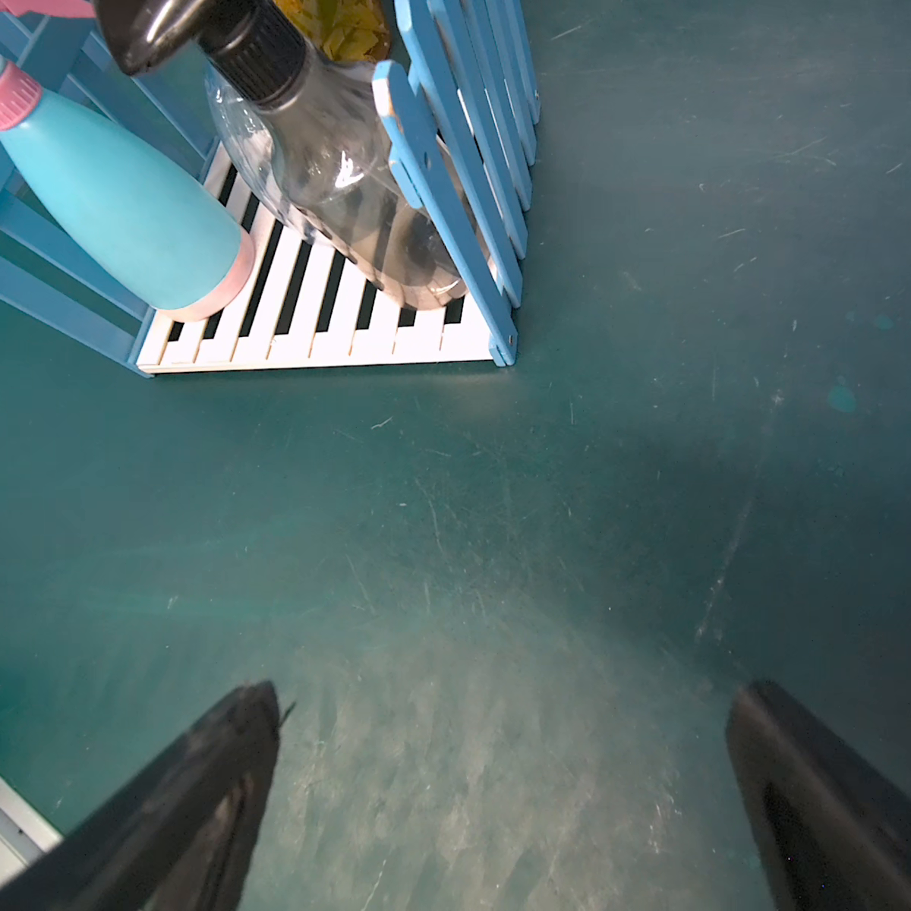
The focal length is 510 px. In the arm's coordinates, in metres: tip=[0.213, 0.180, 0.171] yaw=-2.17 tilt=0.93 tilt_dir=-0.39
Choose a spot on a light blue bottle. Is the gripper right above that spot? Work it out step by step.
Light blue bottle: at (120, 212)
Spot straight below the gripper: (585, 712)
Error right in the picture ≈ -0.251 m
Error up in the picture ≈ 0.250 m
Picture right, in the arm's axes = (cos(yaw), sin(yaw)) = (cos(-2.17), sin(-2.17)) = (-0.564, -0.826)
Picture up, in the arm's axes = (-sin(yaw), cos(yaw)) = (0.826, -0.564)
Move = error right × picture right + error up × picture up = -0.251 × (-0.564, -0.826) + 0.250 × (0.826, -0.564) = (0.348, 0.066) m
Goal = tip + move = (0.213, 0.180) + (0.348, 0.066) = (0.561, 0.246) m
Distance to move = √(0.348² + 0.066²) = 0.354 m
Lined up (within 0.02 m)? 0.354 ≥ 0.02, so no
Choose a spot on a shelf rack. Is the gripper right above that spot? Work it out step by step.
Shelf rack: at (318, 329)
Spot straight below the gripper: (585, 712)
Error right in the picture ≈ -0.166 m
Error up in the picture ≈ 0.218 m
Picture right, in the arm's axes = (cos(yaw), sin(yaw)) = (cos(-2.17), sin(-2.17)) = (-0.564, -0.826)
Picture up, in the arm's axes = (-sin(yaw), cos(yaw)) = (0.826, -0.564)
Move = error right × picture right + error up × picture up = -0.166 × (-0.564, -0.826) + 0.218 × (0.826, -0.564) = (0.274, 0.014) m
Goal = tip + move = (0.213, 0.180) + (0.274, 0.014) = (0.487, 0.194) m
Distance to move = √(0.274² + 0.014²) = 0.274 m
Lined up (within 0.02 m)? 0.274 ≥ 0.02, so no
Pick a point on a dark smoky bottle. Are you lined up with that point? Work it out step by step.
Dark smoky bottle: at (341, 181)
Spot straight below the gripper: (585, 712)
Error right in the picture ≈ -0.090 m
Error up in the picture ≈ 0.215 m
Picture right, in the arm's axes = (cos(yaw), sin(yaw)) = (cos(-2.17), sin(-2.17)) = (-0.564, -0.826)
Picture up, in the arm's axes = (-sin(yaw), cos(yaw)) = (0.826, -0.564)
Move = error right × picture right + error up × picture up = -0.090 × (-0.564, -0.826) + 0.215 × (0.826, -0.564) = (0.228, -0.047) m
Goal = tip + move = (0.213, 0.180) + (0.228, -0.047) = (0.441, 0.133) m
Distance to move = √(0.228² + (-0.047)²) = 0.233 m
Lined up (within 0.02 m)? 0.233 ≥ 0.02, so no
